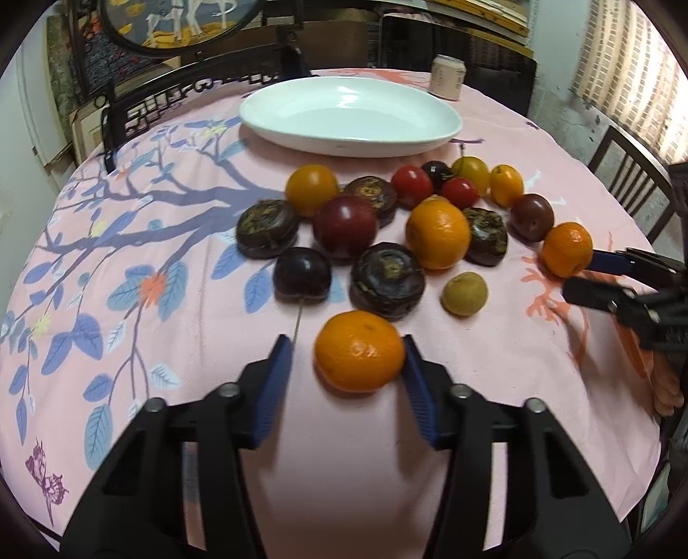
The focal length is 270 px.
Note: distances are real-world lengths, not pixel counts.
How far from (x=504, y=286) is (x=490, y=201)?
9.6 cm

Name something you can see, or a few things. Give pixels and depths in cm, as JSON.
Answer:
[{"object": "mandarin orange", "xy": [359, 351], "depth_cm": 9.9}, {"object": "empty white oval dish", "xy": [344, 116], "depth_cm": 28.6}, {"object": "pale can", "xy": [447, 78], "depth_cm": 36.6}]

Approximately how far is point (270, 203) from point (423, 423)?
14.3 cm

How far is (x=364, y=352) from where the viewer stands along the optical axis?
3.88 inches

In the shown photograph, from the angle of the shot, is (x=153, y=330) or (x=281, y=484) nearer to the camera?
(x=281, y=484)

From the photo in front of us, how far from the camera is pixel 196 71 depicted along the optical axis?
0.286 metres

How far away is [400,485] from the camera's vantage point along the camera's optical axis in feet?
0.283

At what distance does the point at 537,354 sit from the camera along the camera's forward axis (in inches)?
4.66

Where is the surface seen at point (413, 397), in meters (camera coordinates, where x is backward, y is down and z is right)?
(-0.092, 0.048, 0.027)

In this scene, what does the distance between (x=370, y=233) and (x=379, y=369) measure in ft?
0.246

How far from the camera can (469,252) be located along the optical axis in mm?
159

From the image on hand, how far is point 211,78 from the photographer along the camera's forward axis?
31.8 centimetres

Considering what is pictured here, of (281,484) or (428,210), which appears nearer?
(281,484)

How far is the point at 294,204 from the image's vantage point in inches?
6.46

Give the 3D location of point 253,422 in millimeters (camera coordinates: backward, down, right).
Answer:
(-66, 44, -27)

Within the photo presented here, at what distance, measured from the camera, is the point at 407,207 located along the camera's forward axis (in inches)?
7.50

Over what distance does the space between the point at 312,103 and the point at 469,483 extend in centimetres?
39.2

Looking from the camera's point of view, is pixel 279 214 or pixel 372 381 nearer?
pixel 372 381
